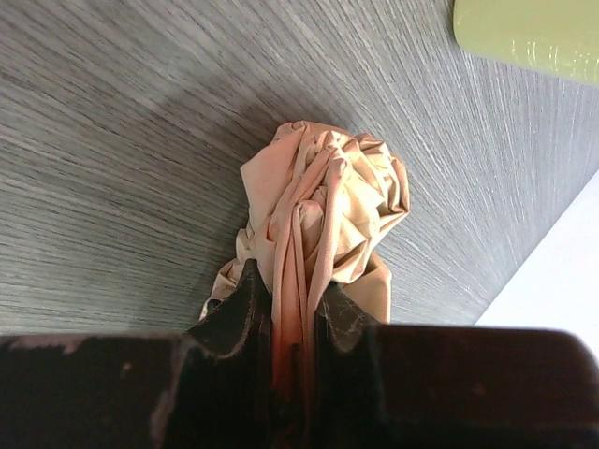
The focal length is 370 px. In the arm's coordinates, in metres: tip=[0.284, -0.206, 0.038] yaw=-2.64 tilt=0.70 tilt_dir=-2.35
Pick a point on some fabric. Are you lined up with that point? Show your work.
Fabric: at (328, 189)
Going straight down, the gripper lands at: (252, 235)
Error right in the image ≈ 0.003 m
Error up in the image ≈ 0.045 m
Image right, in the arm's axes = (cos(yaw), sin(yaw)) = (cos(-2.64), sin(-2.64)) = (-0.877, -0.481)
Image up, in the arm's axes = (-sin(yaw), cos(yaw)) = (0.481, -0.877)
Move = error right * image right + error up * image up = 0.003 * (-0.877, -0.481) + 0.045 * (0.481, -0.877) = (0.019, -0.041) m
New position = tip + move = (0.284, -0.206) + (0.019, -0.041) = (0.303, -0.247) m
Length of the move = sqrt(0.019^2 + (-0.041)^2) = 0.045 m
Lined up (within 0.02 m)? 0.045 >= 0.02, so no
